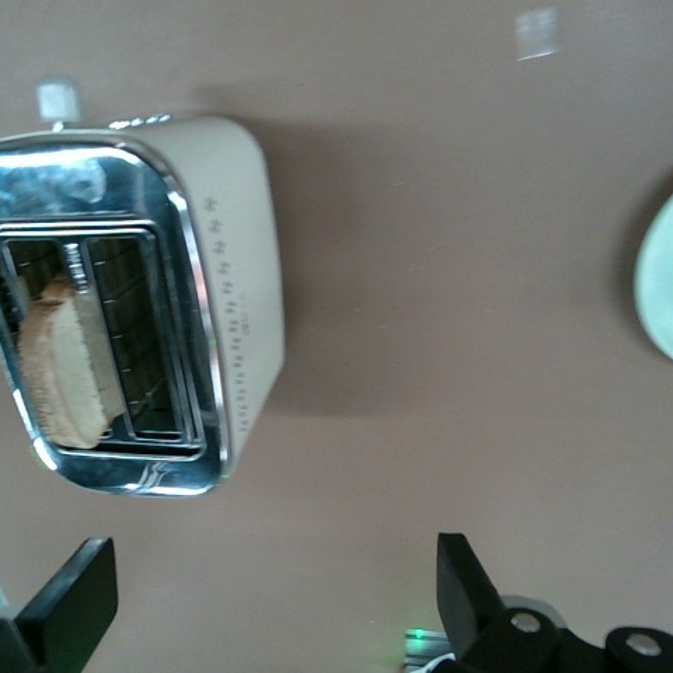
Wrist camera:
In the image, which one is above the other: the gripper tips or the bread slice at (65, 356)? In the image, the bread slice at (65, 356) is above the gripper tips.
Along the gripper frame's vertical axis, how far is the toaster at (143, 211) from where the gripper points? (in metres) The gripper's vertical error to the toaster at (143, 211), expressed in its own frame, is 0.122 m up.
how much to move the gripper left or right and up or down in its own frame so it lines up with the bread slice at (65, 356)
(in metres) You'd move 0.135 m to the left and 0.040 m up.
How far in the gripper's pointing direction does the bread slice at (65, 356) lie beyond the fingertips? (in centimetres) Roughly 15.5 cm ahead of the tips.
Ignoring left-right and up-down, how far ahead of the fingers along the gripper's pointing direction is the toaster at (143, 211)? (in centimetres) About 14.0 cm along the axis.
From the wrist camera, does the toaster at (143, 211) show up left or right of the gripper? Left, I think.
